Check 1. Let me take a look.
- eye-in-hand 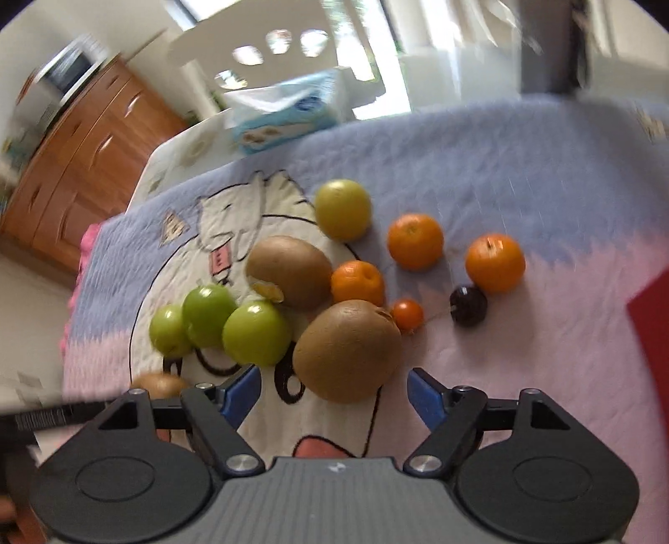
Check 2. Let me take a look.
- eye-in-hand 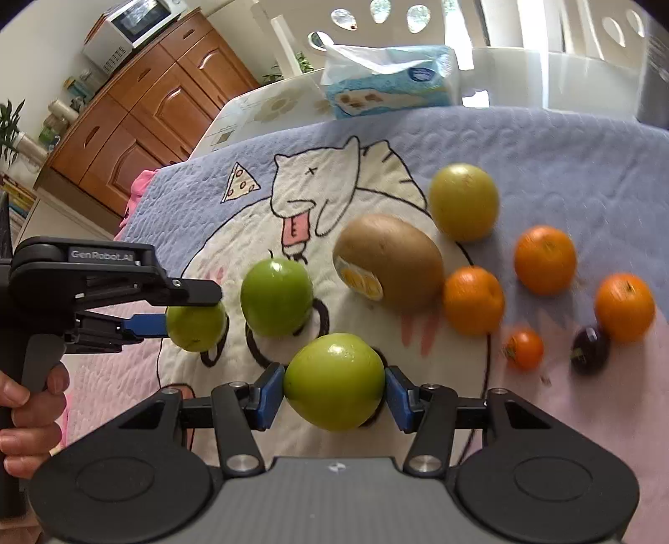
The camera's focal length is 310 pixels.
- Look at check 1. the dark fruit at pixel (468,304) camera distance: 180 mm
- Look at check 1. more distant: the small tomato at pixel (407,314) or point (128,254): point (128,254)
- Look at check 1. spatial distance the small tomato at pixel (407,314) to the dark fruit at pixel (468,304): 39 mm
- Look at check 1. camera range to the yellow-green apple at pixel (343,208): 219 mm
